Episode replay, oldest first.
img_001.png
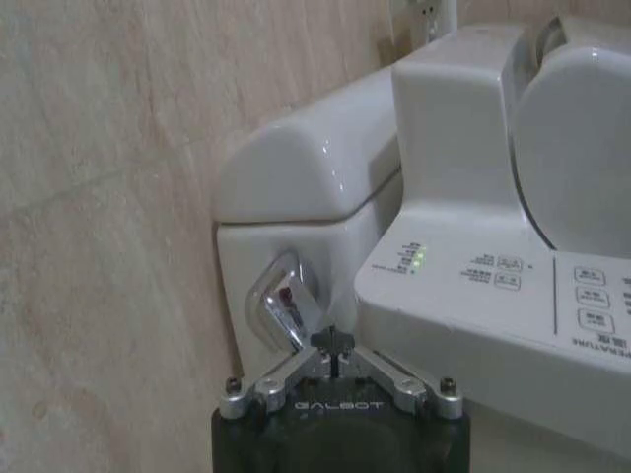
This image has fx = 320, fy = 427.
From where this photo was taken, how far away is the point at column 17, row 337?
approximately 0.190 meters
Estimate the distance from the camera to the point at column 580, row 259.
approximately 0.161 meters
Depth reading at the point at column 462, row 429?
approximately 0.115 meters
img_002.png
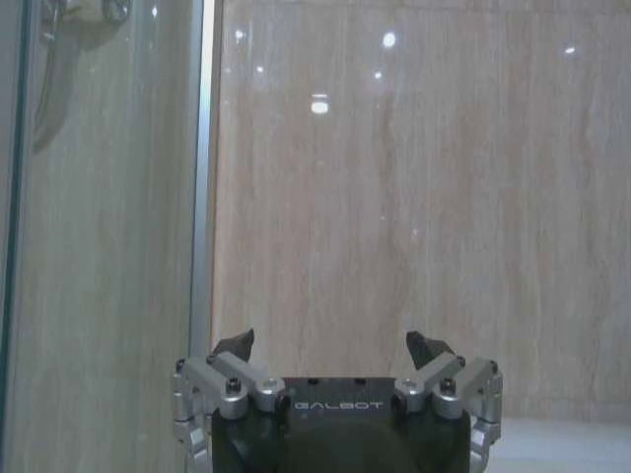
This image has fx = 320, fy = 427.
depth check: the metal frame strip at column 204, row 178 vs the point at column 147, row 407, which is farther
the metal frame strip at column 204, row 178
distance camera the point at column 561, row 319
approximately 0.606 meters
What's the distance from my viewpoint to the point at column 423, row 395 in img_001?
approximately 0.126 meters
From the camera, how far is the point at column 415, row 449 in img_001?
approximately 0.109 meters
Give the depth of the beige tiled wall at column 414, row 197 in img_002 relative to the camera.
approximately 0.628 meters
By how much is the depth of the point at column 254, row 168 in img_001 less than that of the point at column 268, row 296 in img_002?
0.370 meters
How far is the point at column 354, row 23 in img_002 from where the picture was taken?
approximately 0.671 meters
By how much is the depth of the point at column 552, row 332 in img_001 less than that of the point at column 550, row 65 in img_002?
0.512 meters
